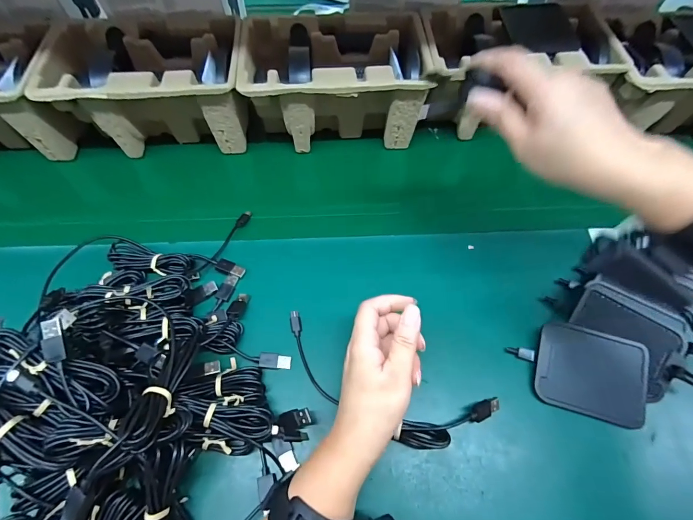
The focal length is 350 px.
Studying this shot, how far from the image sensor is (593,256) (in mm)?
264

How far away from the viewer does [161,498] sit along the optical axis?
246mm

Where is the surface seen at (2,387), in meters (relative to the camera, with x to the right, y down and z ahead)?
(-0.233, 0.086, 0.232)

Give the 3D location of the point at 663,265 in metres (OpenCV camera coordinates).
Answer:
(0.214, 0.004, 0.241)

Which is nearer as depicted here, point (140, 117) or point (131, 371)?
point (131, 371)

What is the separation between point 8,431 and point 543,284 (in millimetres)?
481

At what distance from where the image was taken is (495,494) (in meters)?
0.298

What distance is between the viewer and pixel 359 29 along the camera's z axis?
1.547 feet

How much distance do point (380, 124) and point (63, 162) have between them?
442 mm

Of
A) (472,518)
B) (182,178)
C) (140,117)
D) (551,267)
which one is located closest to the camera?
(472,518)

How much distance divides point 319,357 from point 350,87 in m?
0.299

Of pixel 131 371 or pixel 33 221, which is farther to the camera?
pixel 33 221

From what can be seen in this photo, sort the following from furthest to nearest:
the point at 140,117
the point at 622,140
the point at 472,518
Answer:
the point at 140,117 → the point at 472,518 → the point at 622,140

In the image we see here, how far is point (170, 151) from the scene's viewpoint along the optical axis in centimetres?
49.7

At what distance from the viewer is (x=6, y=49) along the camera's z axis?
1.397 ft

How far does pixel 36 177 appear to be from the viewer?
0.505 m

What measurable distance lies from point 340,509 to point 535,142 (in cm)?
28.1

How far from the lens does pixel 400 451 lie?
312 mm

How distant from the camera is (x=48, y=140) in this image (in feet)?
1.437

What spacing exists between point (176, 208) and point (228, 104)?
7.52 inches

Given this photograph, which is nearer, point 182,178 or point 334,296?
point 334,296

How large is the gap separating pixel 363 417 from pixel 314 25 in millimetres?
462

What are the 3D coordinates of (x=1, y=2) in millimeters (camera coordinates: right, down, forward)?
(-445, -331, 452)
